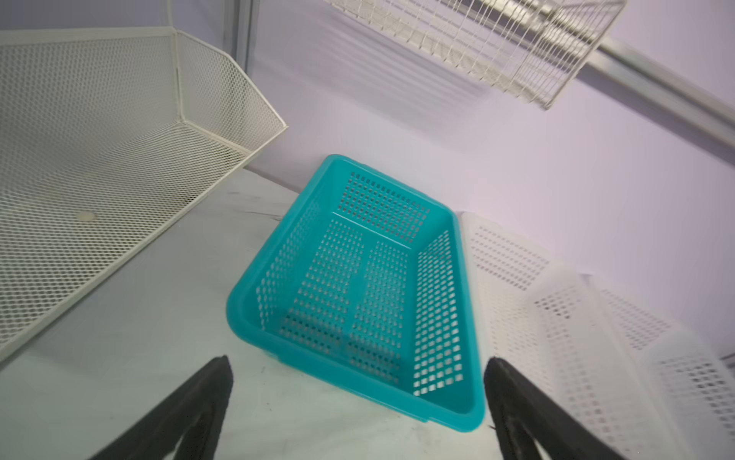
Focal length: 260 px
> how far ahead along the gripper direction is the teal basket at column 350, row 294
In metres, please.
0.255 metres
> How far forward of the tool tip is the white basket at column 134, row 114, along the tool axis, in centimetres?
21.8 centimetres
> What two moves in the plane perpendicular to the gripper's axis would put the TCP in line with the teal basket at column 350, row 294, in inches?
Left: 0.5 inches, then down: 7.1 inches
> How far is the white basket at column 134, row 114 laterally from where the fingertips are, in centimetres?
Left: 22.2 centimetres
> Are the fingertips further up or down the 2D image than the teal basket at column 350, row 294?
Down
